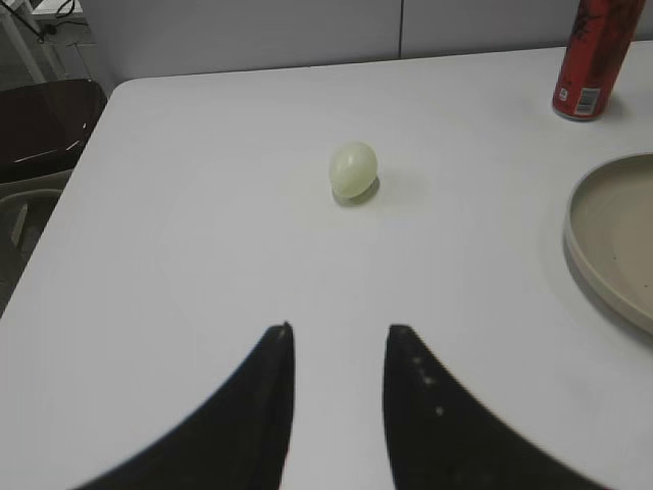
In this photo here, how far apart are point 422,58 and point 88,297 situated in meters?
0.488

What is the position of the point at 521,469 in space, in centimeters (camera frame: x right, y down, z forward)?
(2.5, 3.1, 6.6)

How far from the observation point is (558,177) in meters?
0.476

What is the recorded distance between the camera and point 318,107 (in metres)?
0.593

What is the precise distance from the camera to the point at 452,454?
7.1cm

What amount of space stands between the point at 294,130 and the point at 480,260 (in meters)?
0.262

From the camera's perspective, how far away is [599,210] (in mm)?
424

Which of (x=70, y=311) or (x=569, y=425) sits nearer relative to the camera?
(x=569, y=425)

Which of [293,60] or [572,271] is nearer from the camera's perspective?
[572,271]

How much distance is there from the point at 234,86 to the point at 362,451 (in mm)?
479

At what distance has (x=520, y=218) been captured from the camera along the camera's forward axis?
442mm

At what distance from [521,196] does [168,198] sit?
337mm

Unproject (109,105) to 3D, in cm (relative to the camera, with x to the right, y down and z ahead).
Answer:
(-27.2, -15.4, 63.4)

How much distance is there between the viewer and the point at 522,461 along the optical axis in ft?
0.223

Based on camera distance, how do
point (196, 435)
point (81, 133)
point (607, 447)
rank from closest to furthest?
1. point (196, 435)
2. point (607, 447)
3. point (81, 133)

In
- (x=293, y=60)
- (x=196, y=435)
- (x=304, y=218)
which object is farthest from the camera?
(x=293, y=60)

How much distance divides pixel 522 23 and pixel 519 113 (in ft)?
0.530

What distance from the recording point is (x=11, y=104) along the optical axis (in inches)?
42.03

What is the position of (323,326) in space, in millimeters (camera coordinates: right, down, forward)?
(-2, 74, 381)

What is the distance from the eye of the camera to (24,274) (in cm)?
44.5

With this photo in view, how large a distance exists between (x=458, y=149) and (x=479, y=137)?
0.031m

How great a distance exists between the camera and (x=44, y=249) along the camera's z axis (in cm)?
46.1
